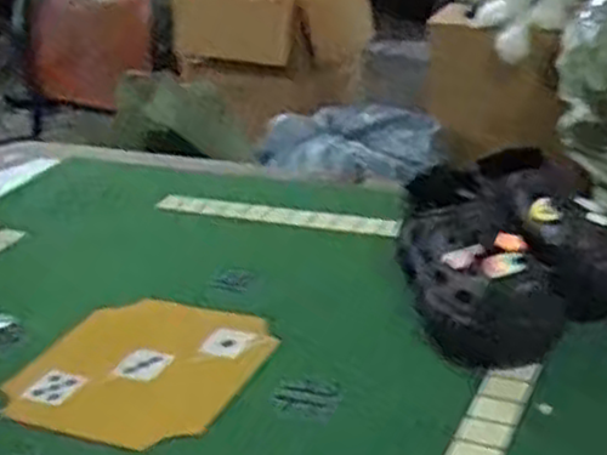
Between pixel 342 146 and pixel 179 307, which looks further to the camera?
pixel 342 146

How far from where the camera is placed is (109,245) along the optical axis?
1.21 m

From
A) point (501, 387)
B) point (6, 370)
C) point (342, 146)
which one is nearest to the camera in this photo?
point (501, 387)

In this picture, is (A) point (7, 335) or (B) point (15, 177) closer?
(A) point (7, 335)

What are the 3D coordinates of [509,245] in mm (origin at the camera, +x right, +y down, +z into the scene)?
(183, 16, 813)

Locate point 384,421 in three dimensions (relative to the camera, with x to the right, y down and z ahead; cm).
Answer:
(7.6, 18.3, 85.7)

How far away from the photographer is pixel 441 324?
786 mm

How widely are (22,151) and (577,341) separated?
2.657 feet

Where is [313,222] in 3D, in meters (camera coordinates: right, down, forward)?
(0.013, -0.005, 1.093)

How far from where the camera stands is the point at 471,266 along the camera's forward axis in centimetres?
79.3

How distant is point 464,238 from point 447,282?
0.06 meters

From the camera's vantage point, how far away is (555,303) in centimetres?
79.3

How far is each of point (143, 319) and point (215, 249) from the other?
0.46 m

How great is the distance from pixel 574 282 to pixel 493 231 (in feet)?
0.30

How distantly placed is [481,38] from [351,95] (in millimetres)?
644

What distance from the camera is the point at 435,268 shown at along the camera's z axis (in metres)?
0.83

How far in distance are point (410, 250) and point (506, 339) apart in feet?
0.48

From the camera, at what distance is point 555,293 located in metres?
0.80

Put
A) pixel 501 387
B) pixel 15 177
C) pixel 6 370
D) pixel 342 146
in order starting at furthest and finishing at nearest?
pixel 342 146
pixel 15 177
pixel 6 370
pixel 501 387

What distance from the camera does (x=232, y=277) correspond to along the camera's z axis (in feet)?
3.26

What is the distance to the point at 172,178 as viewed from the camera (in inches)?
48.44

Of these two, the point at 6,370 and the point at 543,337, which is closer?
the point at 543,337

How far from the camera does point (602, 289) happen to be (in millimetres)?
801
